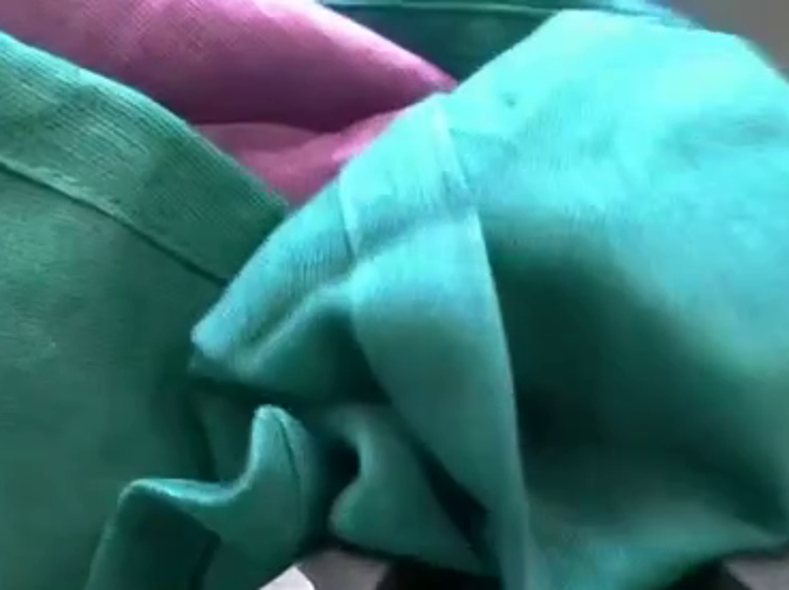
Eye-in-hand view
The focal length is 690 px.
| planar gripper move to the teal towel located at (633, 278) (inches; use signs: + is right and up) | [0.3, 1.6] |
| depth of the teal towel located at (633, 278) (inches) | 3.1 |
